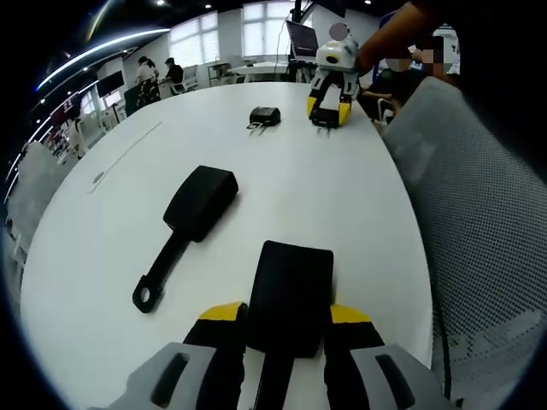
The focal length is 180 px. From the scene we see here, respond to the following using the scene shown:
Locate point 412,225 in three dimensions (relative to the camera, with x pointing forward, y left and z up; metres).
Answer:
(0.162, -0.143, -0.007)

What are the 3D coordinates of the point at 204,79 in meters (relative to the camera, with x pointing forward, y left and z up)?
(3.072, 1.864, 3.364)

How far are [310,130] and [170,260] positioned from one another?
285 mm

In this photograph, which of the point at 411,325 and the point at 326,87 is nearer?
the point at 411,325

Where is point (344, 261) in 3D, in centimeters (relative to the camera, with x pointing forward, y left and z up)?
(14.2, -5.1, -3.5)

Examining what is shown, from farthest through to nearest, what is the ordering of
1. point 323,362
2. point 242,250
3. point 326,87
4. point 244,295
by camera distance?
point 326,87
point 242,250
point 244,295
point 323,362

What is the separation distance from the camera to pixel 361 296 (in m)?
0.122

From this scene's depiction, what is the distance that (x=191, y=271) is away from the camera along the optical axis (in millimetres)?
136

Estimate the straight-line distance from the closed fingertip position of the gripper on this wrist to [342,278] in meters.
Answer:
0.048

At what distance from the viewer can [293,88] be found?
1.702 feet

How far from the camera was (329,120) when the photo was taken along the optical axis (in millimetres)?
290

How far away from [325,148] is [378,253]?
0.171 meters

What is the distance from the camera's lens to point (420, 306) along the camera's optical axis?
110 millimetres

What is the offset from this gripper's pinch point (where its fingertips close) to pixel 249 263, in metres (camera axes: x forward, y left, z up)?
(0.026, 0.030, 0.023)

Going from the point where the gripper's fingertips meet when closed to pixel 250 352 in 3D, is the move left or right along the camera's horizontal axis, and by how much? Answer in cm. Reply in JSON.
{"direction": "left", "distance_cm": 2.5}

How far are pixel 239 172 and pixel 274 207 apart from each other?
73 mm

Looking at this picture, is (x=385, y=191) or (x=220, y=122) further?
(x=220, y=122)

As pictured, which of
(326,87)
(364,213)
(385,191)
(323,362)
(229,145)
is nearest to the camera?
(323,362)

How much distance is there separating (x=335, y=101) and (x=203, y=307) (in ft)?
1.798

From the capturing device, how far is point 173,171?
0.222 metres

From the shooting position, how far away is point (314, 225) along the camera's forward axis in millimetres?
164

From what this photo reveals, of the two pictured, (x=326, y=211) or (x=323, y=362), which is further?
(x=326, y=211)

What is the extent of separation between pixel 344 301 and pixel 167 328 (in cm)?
14.2

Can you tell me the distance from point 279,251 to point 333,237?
6.6cm

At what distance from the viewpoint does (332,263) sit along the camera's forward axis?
0.106 metres

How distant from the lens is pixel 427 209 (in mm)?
170

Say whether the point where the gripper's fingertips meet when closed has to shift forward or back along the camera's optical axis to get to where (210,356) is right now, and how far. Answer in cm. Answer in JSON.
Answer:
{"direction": "back", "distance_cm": 6.3}
